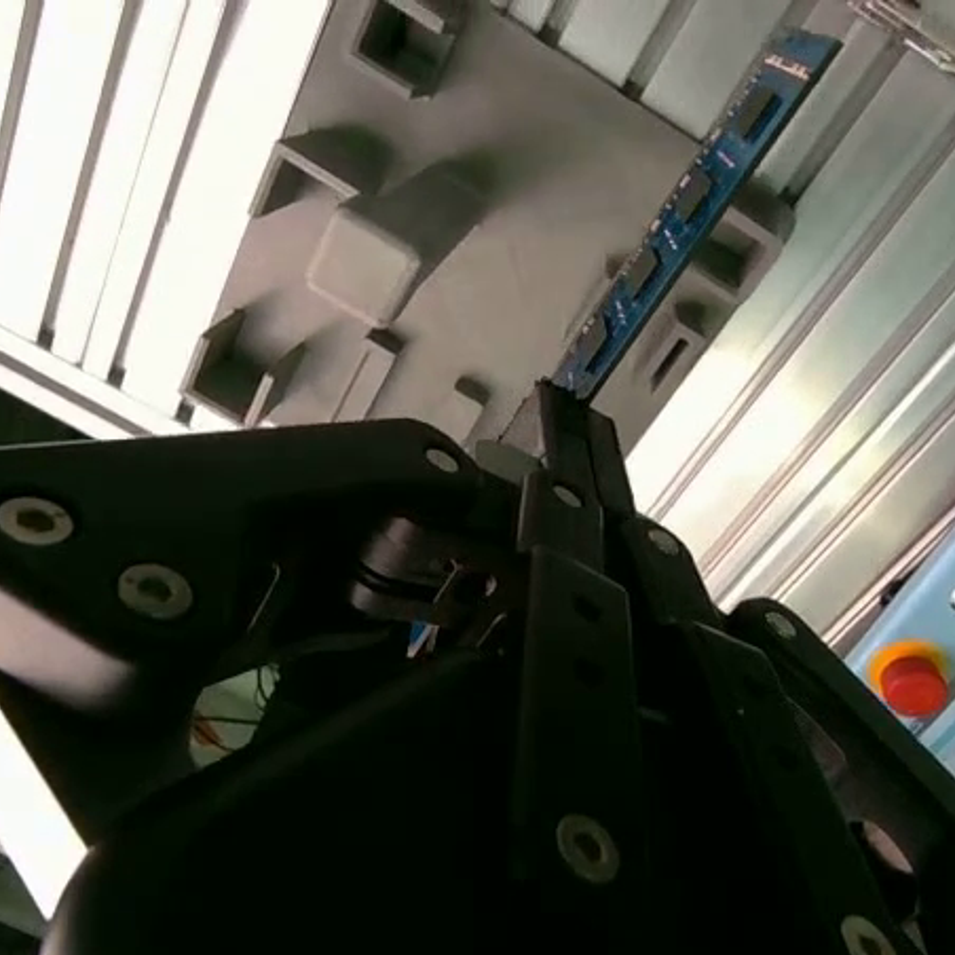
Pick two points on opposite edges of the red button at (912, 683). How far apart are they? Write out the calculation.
True size: about 2.9 cm
Edges: (912, 658), (912, 717)
Size in the image = 717 - 658 = 59 px
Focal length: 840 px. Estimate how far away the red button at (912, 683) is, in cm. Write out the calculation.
Distance from the camera = focal length * true size / size in the image = 840 * 2.9 / 59 = 41.3 cm
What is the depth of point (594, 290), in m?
0.365
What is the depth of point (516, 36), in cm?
33.0
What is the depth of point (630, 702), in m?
0.083
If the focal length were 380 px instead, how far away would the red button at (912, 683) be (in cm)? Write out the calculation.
Distance from the camera = focal length * true size / size in the image = 380 * 2.9 / 59 = 18.7 cm
